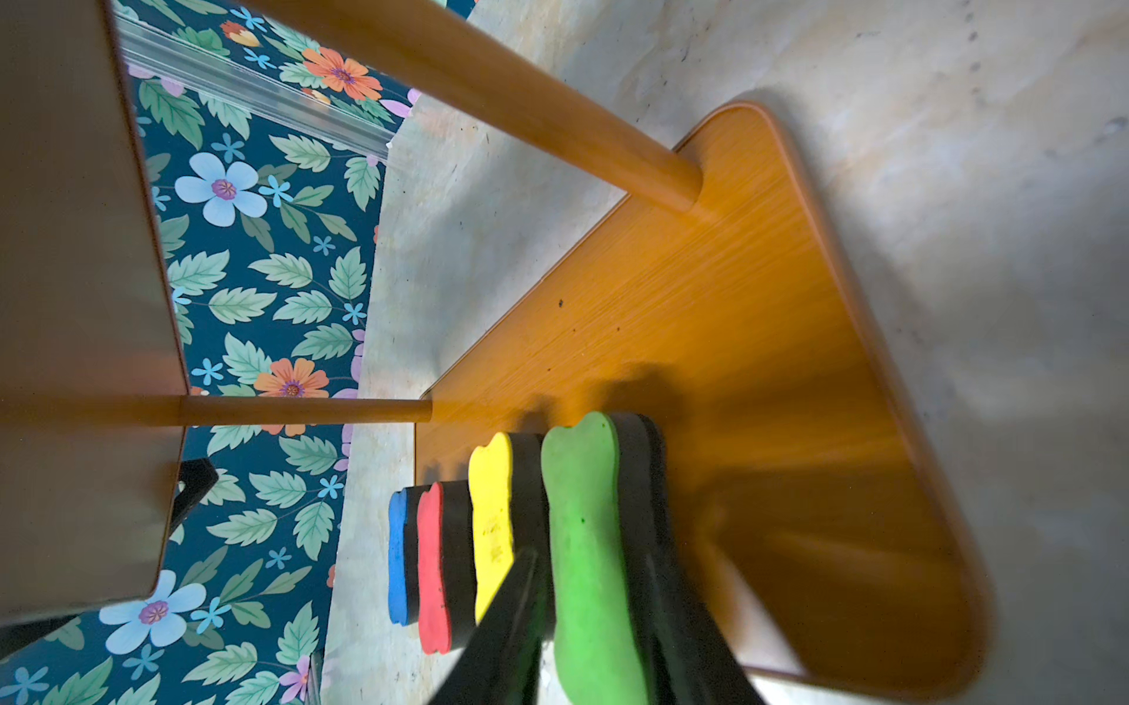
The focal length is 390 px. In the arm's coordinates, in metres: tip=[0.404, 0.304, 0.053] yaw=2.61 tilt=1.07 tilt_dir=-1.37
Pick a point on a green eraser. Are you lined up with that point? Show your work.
Green eraser: at (580, 500)
Going straight down, the gripper lands at: (615, 561)
Error right in the picture ≈ -0.013 m
Error up in the picture ≈ 0.013 m
Picture right, in the arm's axes = (cos(yaw), sin(yaw)) = (cos(2.61), sin(2.61)) = (-0.862, 0.507)
Picture up, in the arm's axes = (-sin(yaw), cos(yaw)) = (-0.507, -0.862)
Move = error right × picture right + error up × picture up = -0.013 × (-0.862, 0.507) + 0.013 × (-0.507, -0.862) = (0.005, -0.018) m
Goal = tip + move = (0.404, 0.304) + (0.005, -0.018) = (0.409, 0.286) m
Distance to move = √(0.005² + (-0.018)²) = 0.019 m
Lined up (within 0.02 m)? 0.019 < 0.02, so yes
